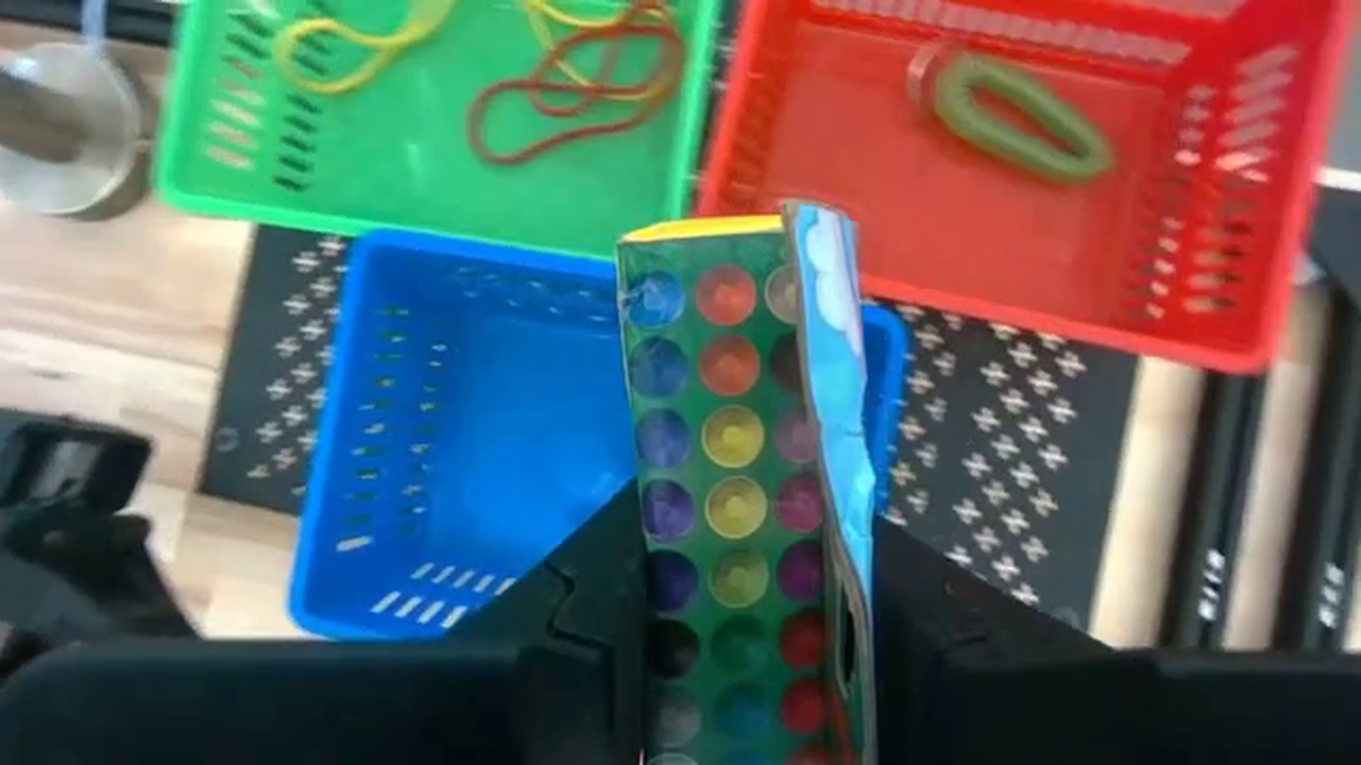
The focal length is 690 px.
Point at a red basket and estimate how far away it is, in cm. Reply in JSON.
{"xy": [1136, 262], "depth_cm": 22.3}
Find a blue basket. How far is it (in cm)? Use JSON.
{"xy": [475, 449], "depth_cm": 24.2}
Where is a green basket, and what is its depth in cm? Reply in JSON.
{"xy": [351, 162], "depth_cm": 24.9}
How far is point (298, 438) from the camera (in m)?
0.25
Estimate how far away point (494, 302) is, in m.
0.23
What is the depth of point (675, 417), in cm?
8.4
